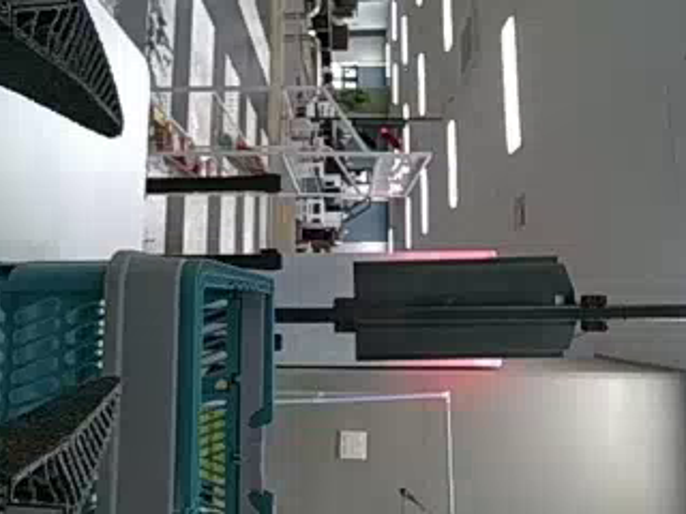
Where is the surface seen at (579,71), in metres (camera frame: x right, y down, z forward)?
(1.686, -1.330, 3.427)

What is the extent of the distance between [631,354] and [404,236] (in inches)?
141.30

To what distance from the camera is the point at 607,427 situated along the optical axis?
7.250 feet

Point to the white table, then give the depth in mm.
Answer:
(31, 161), 516 mm

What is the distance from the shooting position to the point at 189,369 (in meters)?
0.28

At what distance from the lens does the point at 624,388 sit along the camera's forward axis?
2238 millimetres

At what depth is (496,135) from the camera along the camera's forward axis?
484.0cm

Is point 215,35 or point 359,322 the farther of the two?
point 215,35

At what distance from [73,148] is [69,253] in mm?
143

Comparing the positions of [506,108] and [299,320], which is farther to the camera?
[506,108]

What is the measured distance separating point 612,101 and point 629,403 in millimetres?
1885

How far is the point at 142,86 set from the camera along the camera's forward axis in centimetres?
78.0

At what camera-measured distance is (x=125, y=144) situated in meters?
0.73

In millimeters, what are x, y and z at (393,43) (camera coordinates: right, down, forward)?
(670, -2899, 6336)

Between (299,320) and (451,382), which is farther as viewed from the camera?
(451,382)

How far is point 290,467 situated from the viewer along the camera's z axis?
2202mm

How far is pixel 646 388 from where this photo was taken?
223.8 cm

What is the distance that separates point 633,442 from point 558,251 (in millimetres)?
1638
